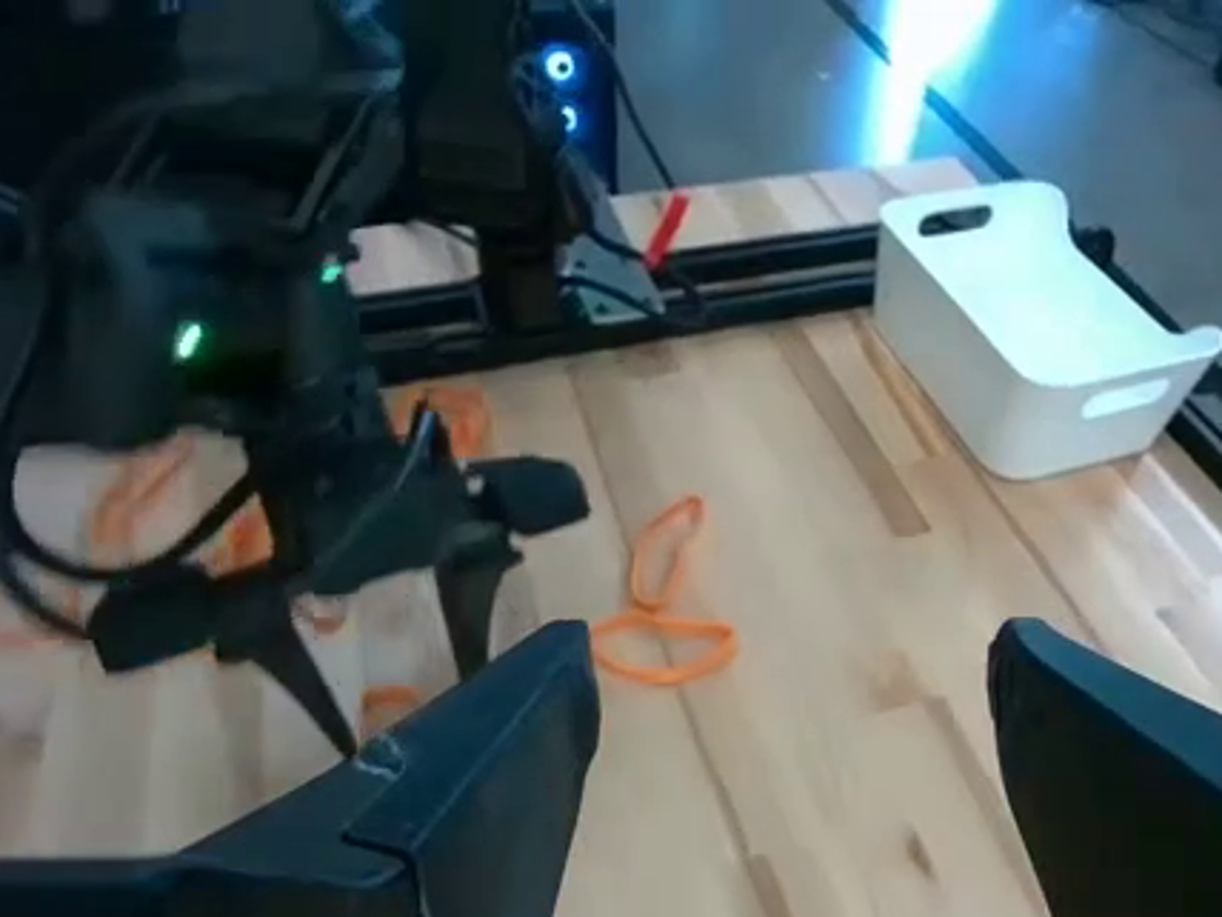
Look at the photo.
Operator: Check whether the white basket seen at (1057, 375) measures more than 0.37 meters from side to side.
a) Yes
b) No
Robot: b
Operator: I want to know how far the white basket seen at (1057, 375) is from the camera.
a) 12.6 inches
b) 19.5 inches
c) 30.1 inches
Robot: b
